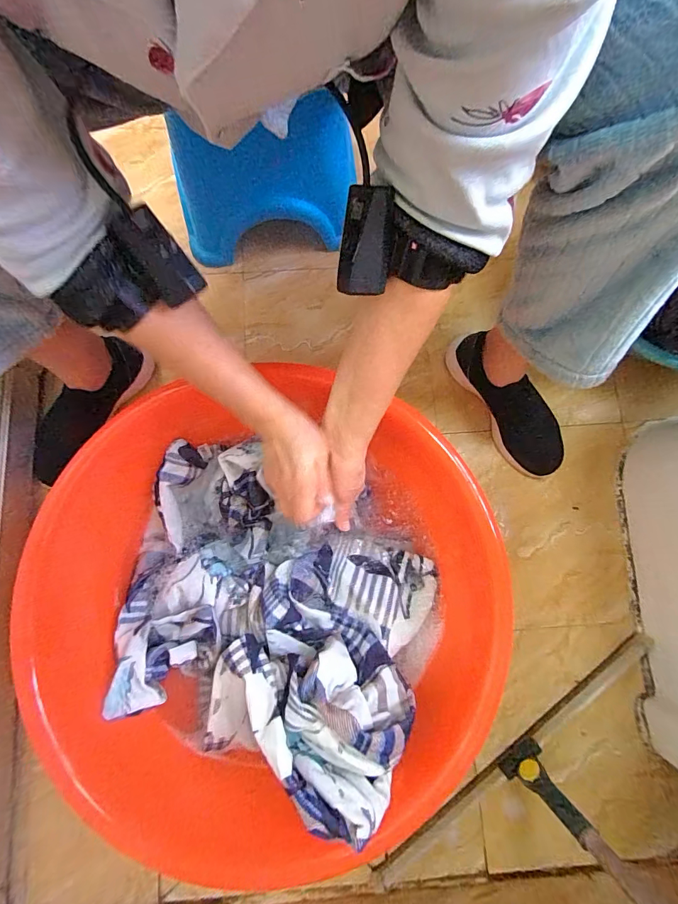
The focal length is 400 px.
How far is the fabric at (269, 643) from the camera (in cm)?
47.7
